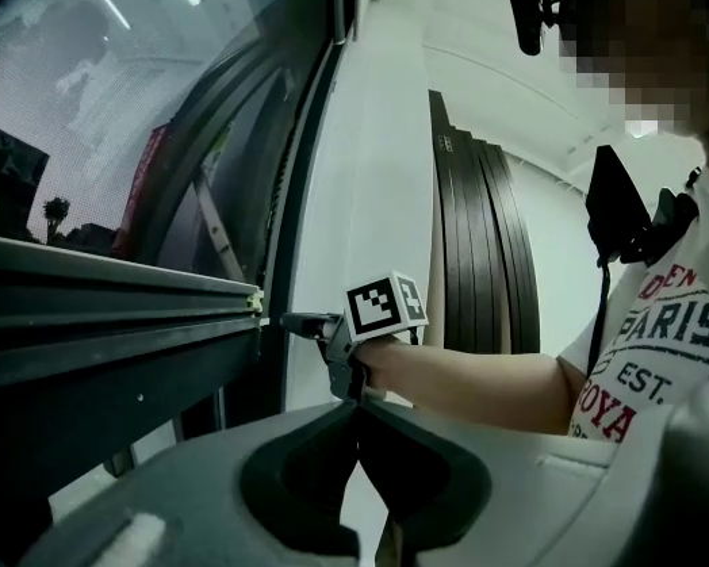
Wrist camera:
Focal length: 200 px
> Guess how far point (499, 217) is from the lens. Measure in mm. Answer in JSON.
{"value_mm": 573}
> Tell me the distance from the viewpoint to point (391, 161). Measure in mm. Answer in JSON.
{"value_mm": 396}
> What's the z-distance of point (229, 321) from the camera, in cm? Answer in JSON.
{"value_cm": 20.6}
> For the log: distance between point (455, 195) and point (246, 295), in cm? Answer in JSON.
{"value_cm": 49.3}
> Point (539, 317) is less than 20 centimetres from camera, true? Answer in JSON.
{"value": false}
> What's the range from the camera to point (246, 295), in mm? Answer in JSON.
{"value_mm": 262}
